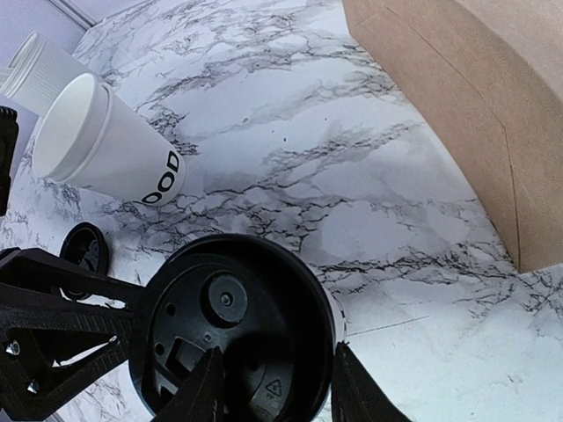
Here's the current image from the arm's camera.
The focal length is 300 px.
> Which has the larger depth value, pixel (376, 331) or pixel (310, 89)? Answer in a sentence.
It's pixel (310, 89).
> From where this photo was taken, how far away is pixel (155, 90)? Tell me briefly.
35.0 centimetres from the camera.
> Depth of pixel (363, 162) from the viewer? Answer in a sentence.
Its depth is about 22.0 centimetres.
> What depth would a depth sensor at the camera report for pixel (427, 111)? Answer in a sentence.
Its depth is about 19.9 centimetres.
> please estimate depth for pixel (349, 298)
Tell me briefly.
Around 19.7 centimetres.
> What distance is pixel (209, 156) from the camera at? Answer in a sentence.
I'd say 27.9 centimetres.
